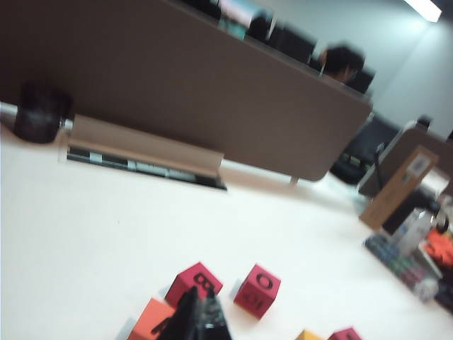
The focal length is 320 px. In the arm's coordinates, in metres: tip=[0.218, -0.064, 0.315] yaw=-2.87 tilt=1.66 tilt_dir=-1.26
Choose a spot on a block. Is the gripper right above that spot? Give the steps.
Block: at (257, 294)
Going straight down, the gripper lands: below the picture
Gap right in the picture ≈ 0.157 m
Gap up in the picture ≈ 0.310 m
Picture right, in the arm's axes = (cos(yaw), sin(yaw)) = (cos(-2.87), sin(-2.87)) = (-0.963, -0.268)
Picture up, in the arm's axes = (-sin(yaw), cos(yaw)) = (0.268, -0.963)
Move = gap right · picture right + gap up · picture up = 0.157 · (-0.963, -0.268) + 0.310 · (0.268, -0.963) = (-0.068, -0.341) m
Goal = tip + move = (0.218, -0.064) + (-0.068, -0.341) = (0.150, -0.405) m
Length of the move = √((-0.068)² + (-0.341)²) = 0.348 m
Lined up (within 0.02 m)? 0.348 ≥ 0.02, so no
